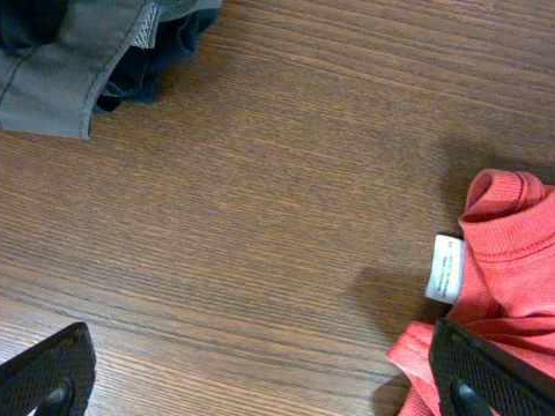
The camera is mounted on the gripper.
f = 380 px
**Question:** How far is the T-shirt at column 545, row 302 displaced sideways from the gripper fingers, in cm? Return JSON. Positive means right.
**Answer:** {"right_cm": 12.9}

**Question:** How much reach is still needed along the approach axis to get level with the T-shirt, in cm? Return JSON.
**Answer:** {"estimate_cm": 6.3}

